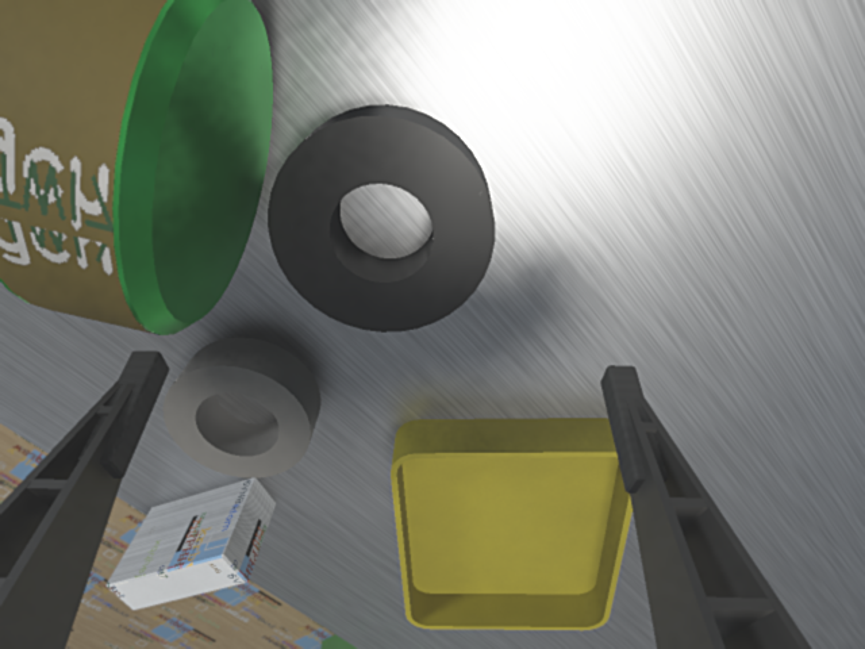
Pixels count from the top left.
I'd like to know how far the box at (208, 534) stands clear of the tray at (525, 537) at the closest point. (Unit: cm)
5.9 cm.
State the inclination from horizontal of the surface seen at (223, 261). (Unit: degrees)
90 deg.
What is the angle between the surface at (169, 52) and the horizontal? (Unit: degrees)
62 deg.
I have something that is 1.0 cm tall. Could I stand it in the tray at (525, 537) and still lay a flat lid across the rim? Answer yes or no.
Yes.
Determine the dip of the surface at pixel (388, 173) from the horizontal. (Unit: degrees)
0 deg.
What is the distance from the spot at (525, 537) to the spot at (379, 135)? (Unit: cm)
19.9 cm.
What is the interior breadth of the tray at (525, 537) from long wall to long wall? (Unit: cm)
9.3 cm.
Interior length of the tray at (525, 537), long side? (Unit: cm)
11.4 cm.
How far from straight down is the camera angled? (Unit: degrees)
31 deg.
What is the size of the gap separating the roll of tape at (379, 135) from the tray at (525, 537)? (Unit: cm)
5.5 cm.
